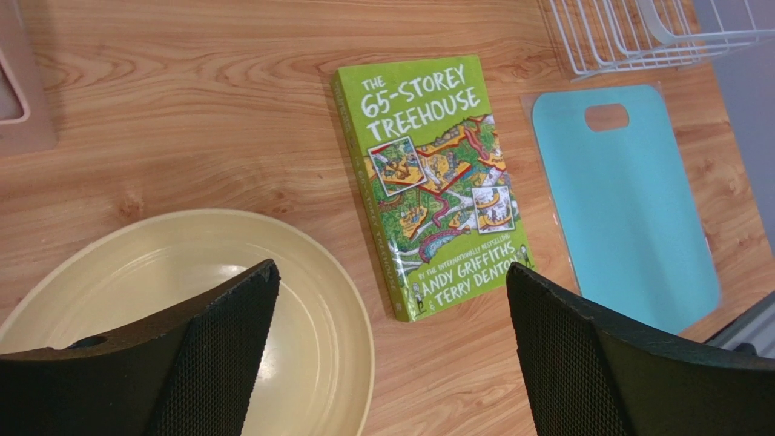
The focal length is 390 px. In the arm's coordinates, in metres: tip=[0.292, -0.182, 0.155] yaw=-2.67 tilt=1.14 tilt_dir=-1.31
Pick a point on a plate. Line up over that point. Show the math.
Plate: pixel (160, 261)
Going straight down, the gripper lands at: (309, 287)
Error right in the image ≈ -0.092 m
Error up in the image ≈ 0.012 m
Image right, in the arm's axes = (cos(yaw), sin(yaw)) = (cos(-2.67), sin(-2.67)) = (-0.891, -0.454)
Image up, in the arm's axes = (-sin(yaw), cos(yaw)) = (0.454, -0.891)
Move = error right × image right + error up × image up = -0.092 × (-0.891, -0.454) + 0.012 × (0.454, -0.891) = (0.087, 0.031) m
New position = tip + move = (0.292, -0.182) + (0.087, 0.031) = (0.379, -0.151) m
Distance to move = √(0.087² + 0.031²) = 0.092 m
Lined up before the move (within 0.02 m)? 0.092 ≥ 0.02, so no
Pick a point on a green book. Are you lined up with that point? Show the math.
Green book: pixel (413, 105)
Going straight down, the gripper lands at: (309, 287)
Error right in the image ≈ 0.071 m
Error up in the image ≈ 0.144 m
Image right, in the arm's axes = (cos(yaw), sin(yaw)) = (cos(-2.67), sin(-2.67)) = (-0.891, -0.454)
Image up, in the arm's axes = (-sin(yaw), cos(yaw)) = (0.454, -0.891)
Move = error right × image right + error up × image up = 0.071 × (-0.891, -0.454) + 0.144 × (0.454, -0.891) = (0.002, -0.161) m
New position = tip + move = (0.292, -0.182) + (0.002, -0.161) = (0.294, -0.343) m
Distance to move = √(0.002² + (-0.161)²) = 0.161 m
Lined up (within 0.02 m)? 0.161 ≥ 0.02, so no
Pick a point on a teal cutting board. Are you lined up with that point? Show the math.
Teal cutting board: pixel (642, 261)
Going straight down, the gripper lands at: (309, 287)
Error right in the image ≈ 0.385 m
Error up in the image ≈ 0.040 m
Image right, in the arm's axes = (cos(yaw), sin(yaw)) = (cos(-2.67), sin(-2.67)) = (-0.891, -0.454)
Image up, in the arm's axes = (-sin(yaw), cos(yaw)) = (0.454, -0.891)
Move = error right × image right + error up × image up = 0.385 × (-0.891, -0.454) + 0.040 × (0.454, -0.891) = (-0.325, -0.210) m
New position = tip + move = (0.292, -0.182) + (-0.325, -0.210) = (-0.033, -0.392) m
Distance to move = √((-0.325)² + (-0.210)²) = 0.387 m
Lined up (within 0.02 m)? 0.387 ≥ 0.02, so no
